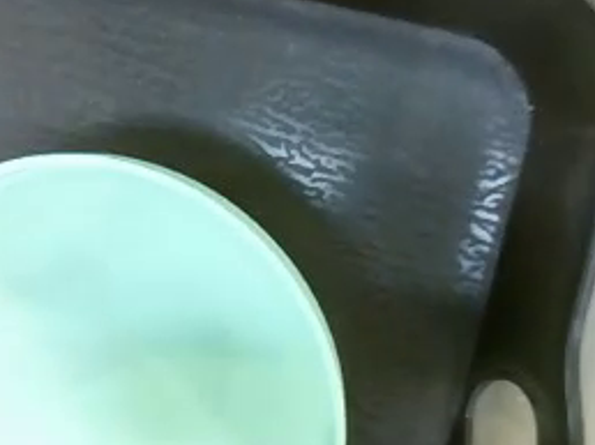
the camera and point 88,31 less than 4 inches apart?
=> No
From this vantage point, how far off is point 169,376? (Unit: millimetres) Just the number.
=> 212
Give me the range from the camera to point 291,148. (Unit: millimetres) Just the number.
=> 214
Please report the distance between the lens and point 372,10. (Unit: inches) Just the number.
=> 8.1
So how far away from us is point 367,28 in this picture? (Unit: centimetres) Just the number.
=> 20.8
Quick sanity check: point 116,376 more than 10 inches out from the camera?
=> No
